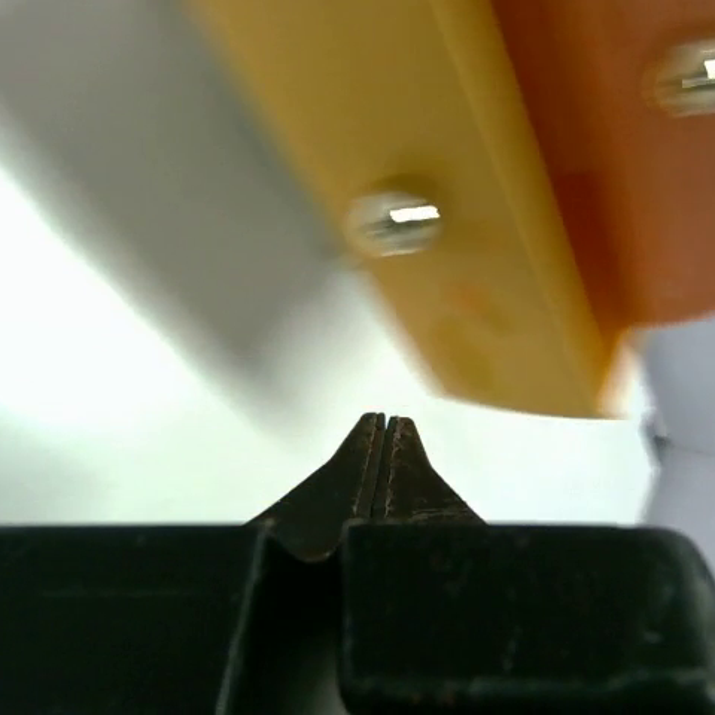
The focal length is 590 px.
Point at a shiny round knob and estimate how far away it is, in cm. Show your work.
Position in the image: (712, 75)
Endpoints: (704, 39), (710, 112)
Size in the image = √((710 − 704)² + (112 − 39)²) = 73 px
Real size ≈ 1.9 cm
Distance from the camera = focal length × real size ÷ size in the image = 590 × 1.9 ÷ 73 = 15.4 cm
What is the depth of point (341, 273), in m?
0.353
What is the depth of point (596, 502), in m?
0.720
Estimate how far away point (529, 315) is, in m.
0.195
